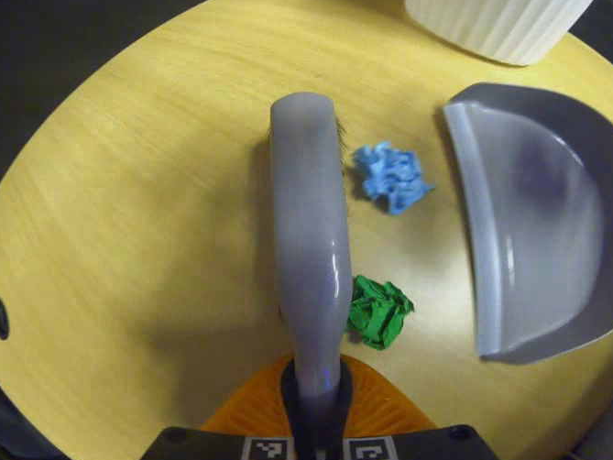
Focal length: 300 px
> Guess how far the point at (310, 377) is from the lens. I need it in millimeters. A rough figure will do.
~100 millimetres
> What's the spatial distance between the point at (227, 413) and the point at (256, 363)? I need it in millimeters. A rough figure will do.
~87 millimetres
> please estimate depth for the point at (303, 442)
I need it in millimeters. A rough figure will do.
~71 millimetres
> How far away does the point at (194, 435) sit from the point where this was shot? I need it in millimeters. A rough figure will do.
~65 millimetres
